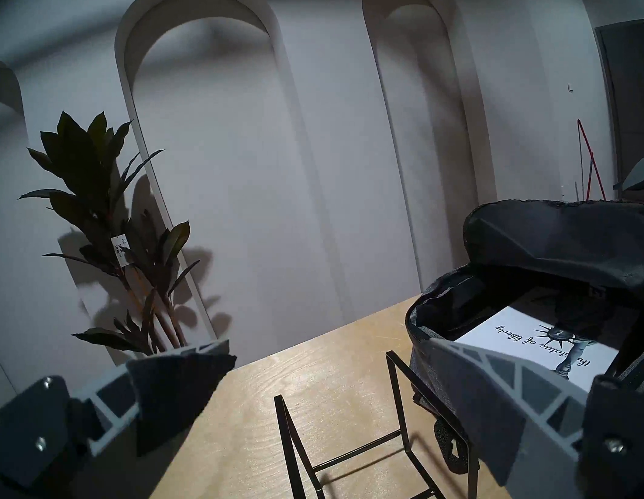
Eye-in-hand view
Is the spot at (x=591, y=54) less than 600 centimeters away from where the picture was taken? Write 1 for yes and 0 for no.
1

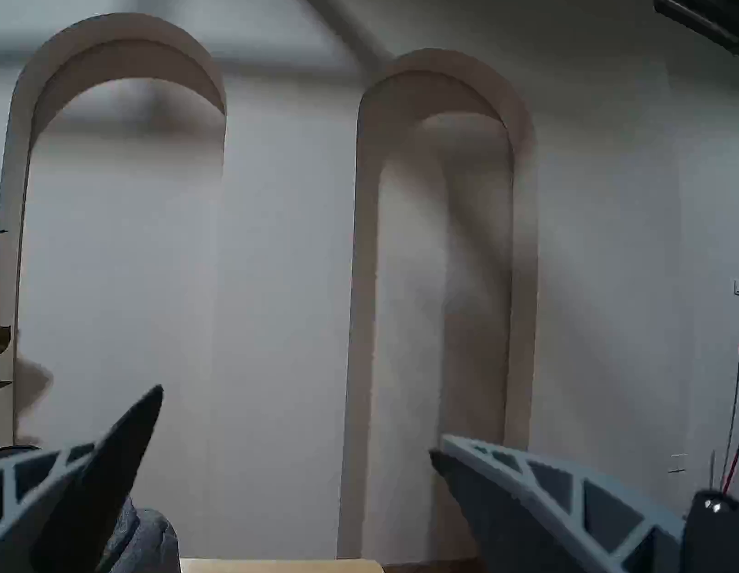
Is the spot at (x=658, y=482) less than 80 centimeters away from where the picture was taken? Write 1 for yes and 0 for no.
0

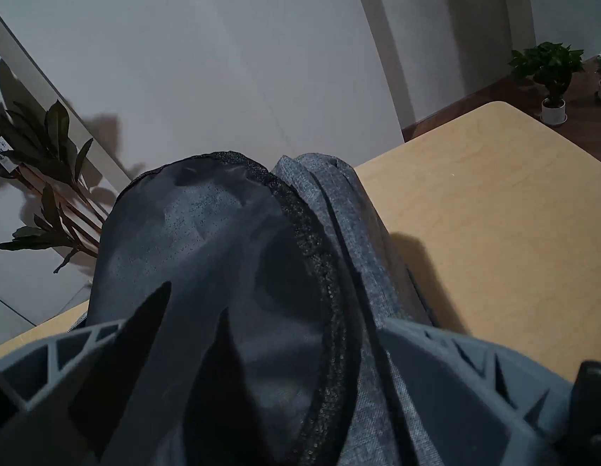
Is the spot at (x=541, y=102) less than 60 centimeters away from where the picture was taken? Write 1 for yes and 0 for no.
0

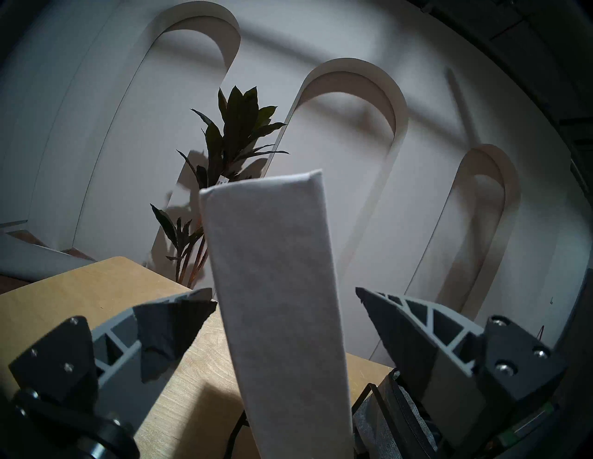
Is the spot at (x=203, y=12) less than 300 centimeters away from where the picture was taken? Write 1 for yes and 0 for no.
1

